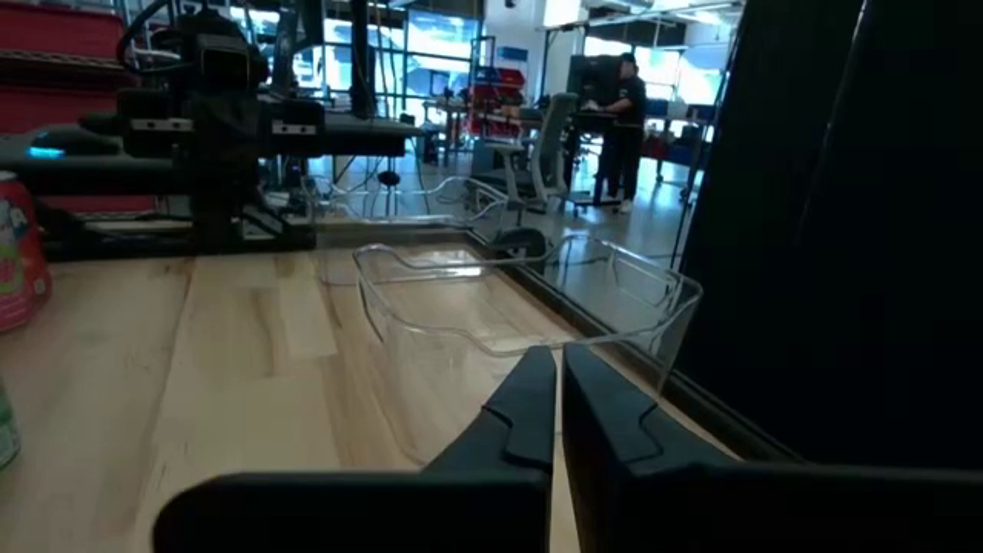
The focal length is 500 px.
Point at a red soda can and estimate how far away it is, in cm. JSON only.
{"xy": [16, 194], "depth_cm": 46.6}
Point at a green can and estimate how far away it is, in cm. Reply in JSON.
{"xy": [8, 432], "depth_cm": 29.8}
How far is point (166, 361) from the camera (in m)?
0.423
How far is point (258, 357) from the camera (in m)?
0.444
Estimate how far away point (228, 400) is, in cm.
38.2
